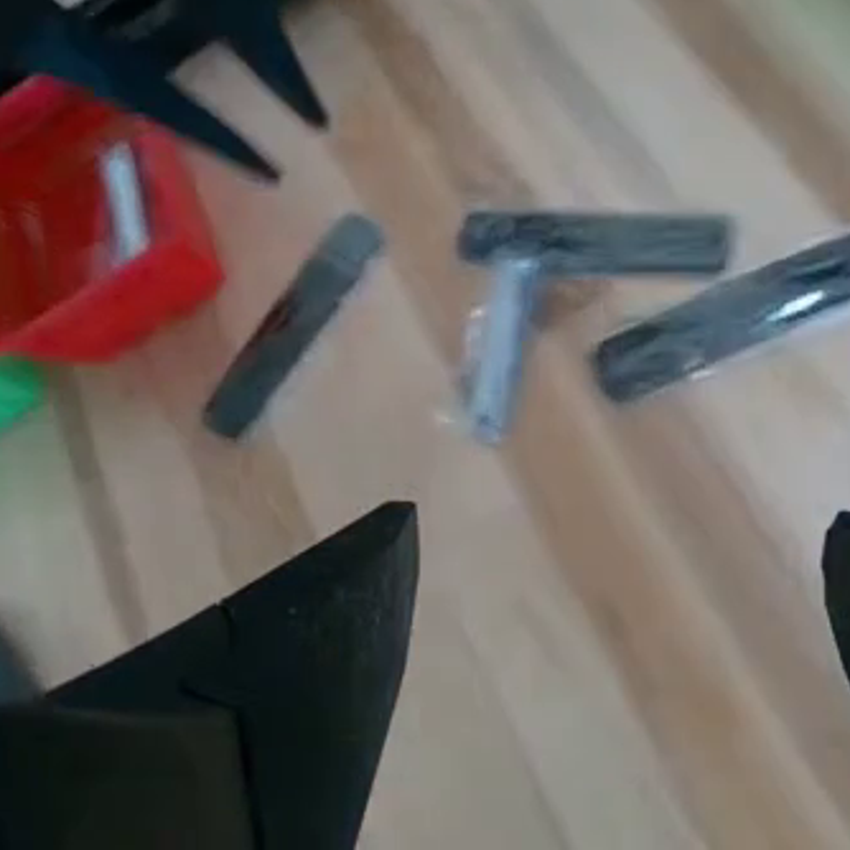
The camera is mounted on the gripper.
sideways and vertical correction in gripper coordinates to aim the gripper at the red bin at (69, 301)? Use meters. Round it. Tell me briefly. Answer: It's 0.23 m to the left and 0.04 m down.
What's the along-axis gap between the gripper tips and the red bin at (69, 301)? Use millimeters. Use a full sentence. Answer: The gripper's remaining advance to be level with the red bin at (69, 301) is 274 mm.
